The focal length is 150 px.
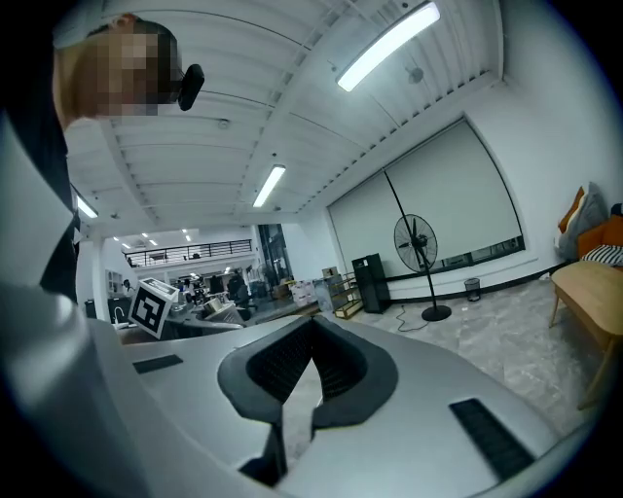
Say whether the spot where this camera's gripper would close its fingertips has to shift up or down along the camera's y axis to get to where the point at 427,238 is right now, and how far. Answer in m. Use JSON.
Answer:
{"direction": "up", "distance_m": 0.138}

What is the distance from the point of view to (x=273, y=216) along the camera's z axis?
4.269m

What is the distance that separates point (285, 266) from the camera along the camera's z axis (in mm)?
5582

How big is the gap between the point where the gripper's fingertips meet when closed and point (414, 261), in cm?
226.8

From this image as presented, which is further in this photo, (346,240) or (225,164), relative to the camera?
(346,240)

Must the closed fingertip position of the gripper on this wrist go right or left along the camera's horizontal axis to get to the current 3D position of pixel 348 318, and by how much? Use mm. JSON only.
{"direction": "right", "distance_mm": 695}

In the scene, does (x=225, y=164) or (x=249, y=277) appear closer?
(x=225, y=164)

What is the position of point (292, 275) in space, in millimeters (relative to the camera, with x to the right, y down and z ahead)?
(-775, 1211, 5692)

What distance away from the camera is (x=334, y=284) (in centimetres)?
325.1

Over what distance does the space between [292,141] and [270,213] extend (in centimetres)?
255.1

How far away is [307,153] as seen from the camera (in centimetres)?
227.3

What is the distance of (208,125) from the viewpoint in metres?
1.245

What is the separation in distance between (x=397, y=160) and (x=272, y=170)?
92.16 inches

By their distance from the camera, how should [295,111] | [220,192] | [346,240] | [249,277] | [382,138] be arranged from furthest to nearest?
[249,277], [346,240], [220,192], [382,138], [295,111]

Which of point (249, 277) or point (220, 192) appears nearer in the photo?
point (220, 192)

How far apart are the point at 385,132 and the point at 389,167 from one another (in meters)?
0.699

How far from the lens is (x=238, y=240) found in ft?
17.325

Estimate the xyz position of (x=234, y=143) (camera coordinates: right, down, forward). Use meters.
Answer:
(-1.083, -1.416, 1.657)

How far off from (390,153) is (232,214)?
3.946 meters

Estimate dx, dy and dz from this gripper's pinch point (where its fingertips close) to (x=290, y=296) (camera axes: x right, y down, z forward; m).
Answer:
(-0.822, 1.914, 5.329)

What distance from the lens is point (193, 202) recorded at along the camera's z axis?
2.563 m

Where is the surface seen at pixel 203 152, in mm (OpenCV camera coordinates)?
(-1524, -1313, 1584)

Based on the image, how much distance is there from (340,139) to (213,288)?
16.617ft

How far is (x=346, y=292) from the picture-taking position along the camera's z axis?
3134mm

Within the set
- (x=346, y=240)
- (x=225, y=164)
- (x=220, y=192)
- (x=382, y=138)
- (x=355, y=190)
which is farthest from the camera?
(x=346, y=240)

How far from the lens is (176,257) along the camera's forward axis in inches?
175.42

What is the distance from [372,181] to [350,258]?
1.886 metres
